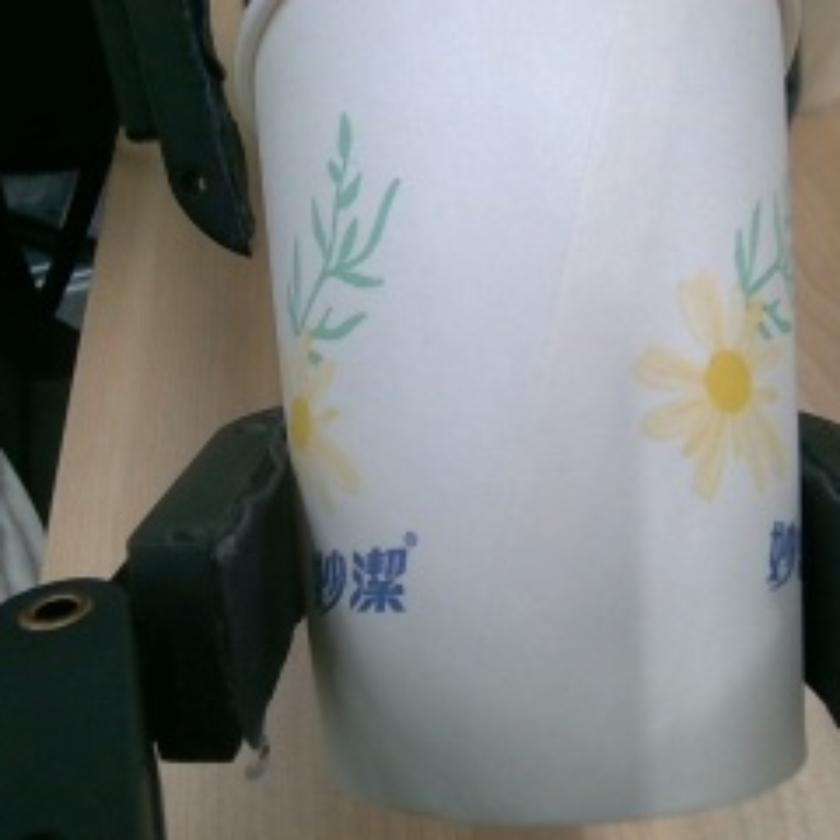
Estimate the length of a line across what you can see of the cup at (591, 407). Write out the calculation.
Real size ≈ 5.3 cm
Opposite edges: (289, 416), (797, 402)
Size in pixels = sqrt((797 - 289)^2 + (416 - 402)^2) = 508 px
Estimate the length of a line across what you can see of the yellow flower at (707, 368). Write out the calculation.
Real size ≈ 1.8 cm
Opposite edges: (693, 279), (724, 465)
Size in pixels = sqrt((724 - 693)^2 + (465 - 279)^2) = 189 px
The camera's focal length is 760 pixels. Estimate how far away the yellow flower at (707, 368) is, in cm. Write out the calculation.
Distance = focal length * real size / size in pixels = 760 * 1.8 / 189 = 7.2 cm
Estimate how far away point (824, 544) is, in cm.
8.0
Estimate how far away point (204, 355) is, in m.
0.267
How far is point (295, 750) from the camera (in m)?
0.187
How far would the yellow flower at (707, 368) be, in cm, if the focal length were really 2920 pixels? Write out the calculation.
Distance = focal length * real size / size in pixels = 2920 * 1.8 / 189 = 27.8 cm
